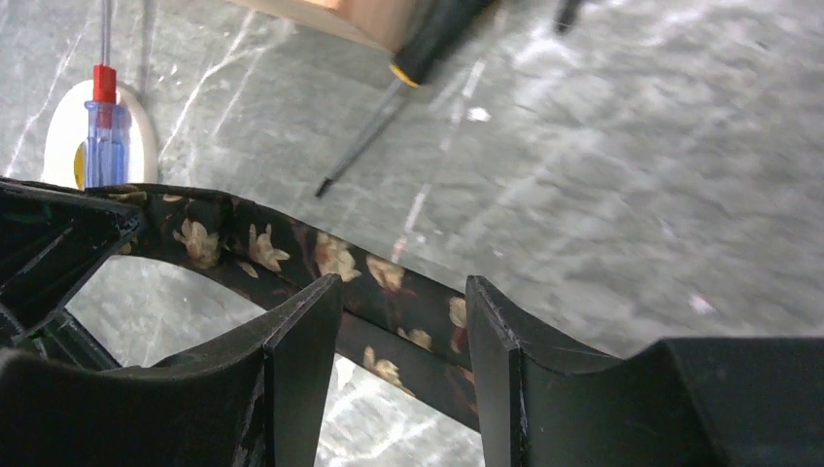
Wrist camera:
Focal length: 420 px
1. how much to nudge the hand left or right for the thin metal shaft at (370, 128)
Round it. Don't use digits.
left two centimetres
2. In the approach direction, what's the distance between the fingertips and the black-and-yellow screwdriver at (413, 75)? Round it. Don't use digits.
eight centimetres
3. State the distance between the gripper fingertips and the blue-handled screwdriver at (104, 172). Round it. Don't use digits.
twenty-three centimetres
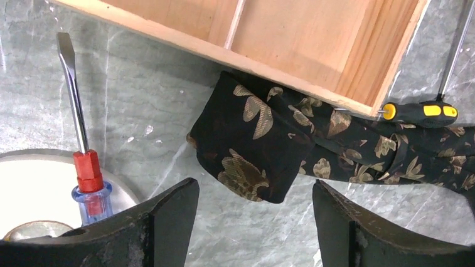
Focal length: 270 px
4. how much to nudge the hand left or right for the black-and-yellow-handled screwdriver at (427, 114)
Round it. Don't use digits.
right sixteen centimetres
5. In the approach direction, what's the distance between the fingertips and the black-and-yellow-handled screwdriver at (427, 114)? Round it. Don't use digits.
eleven centimetres
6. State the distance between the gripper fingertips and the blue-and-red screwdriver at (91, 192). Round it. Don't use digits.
nine centimetres
